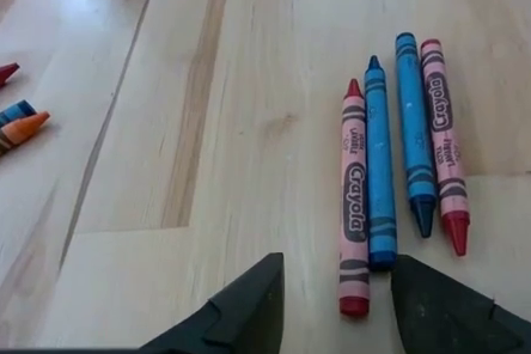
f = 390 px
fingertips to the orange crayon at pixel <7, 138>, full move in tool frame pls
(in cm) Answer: left 13.4, up 2.6 and forward 6.3
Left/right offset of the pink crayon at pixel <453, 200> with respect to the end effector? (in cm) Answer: right 3.6
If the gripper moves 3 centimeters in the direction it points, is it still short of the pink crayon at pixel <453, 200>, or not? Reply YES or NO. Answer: NO.
